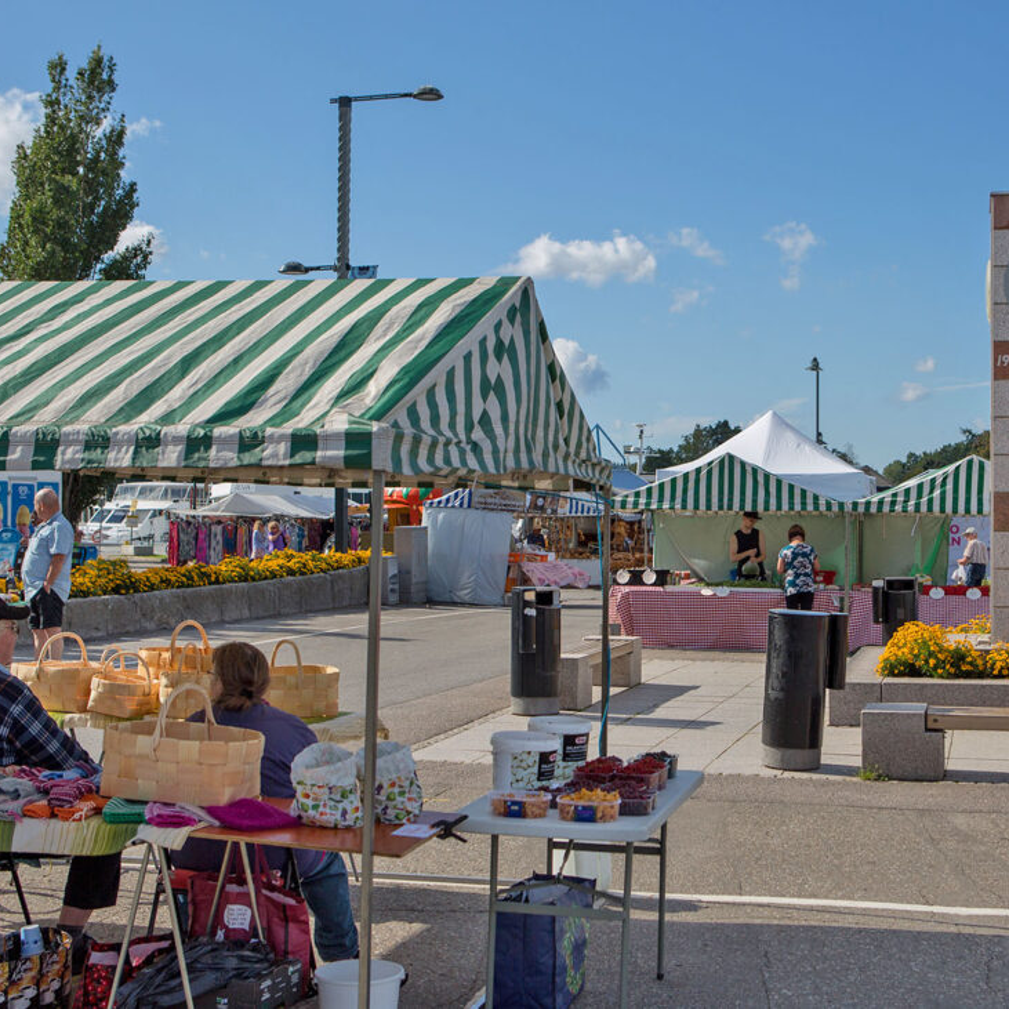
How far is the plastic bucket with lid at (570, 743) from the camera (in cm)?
514.5
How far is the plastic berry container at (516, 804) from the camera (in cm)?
464.5
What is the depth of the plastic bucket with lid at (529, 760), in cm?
483.2
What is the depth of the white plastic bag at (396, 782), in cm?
446.1
